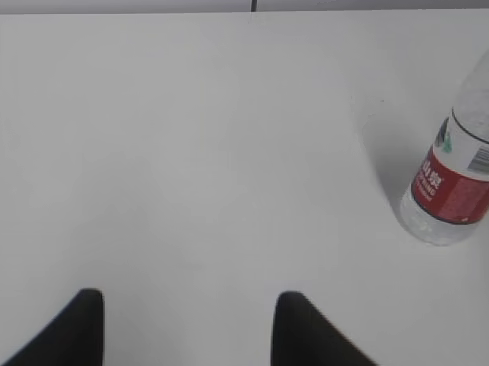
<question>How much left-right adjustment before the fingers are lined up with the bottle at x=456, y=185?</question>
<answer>Right by 20.0 centimetres.</answer>
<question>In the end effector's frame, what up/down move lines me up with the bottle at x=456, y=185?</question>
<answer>Down by 6.2 centimetres.</answer>
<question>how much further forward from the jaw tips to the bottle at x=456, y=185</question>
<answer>24.7 centimetres.</answer>
